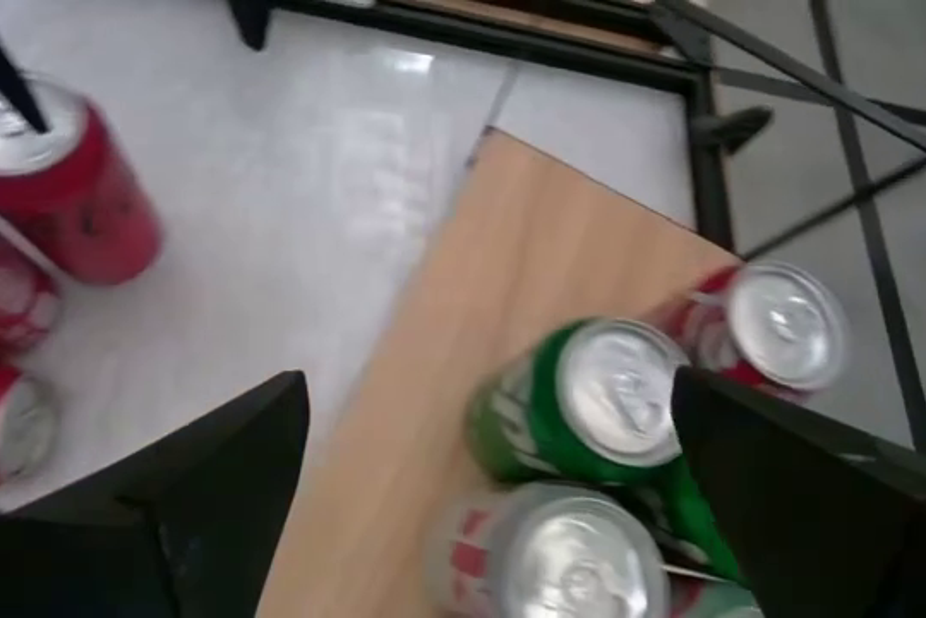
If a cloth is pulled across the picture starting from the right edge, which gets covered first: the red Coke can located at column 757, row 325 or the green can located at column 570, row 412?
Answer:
The red Coke can.
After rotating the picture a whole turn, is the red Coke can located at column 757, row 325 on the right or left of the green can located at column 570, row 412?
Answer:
Right.
